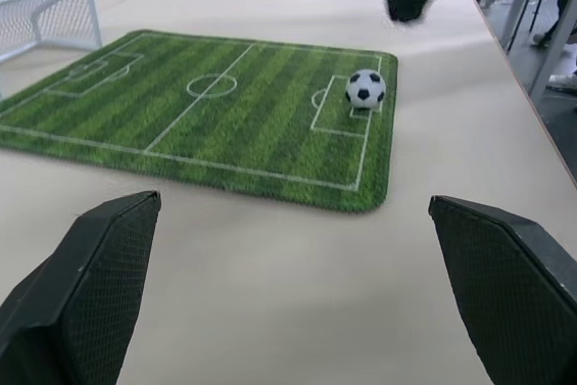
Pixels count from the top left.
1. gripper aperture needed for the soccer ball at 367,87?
approx. 2.2 cm
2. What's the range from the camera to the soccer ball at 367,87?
approx. 22.7 cm
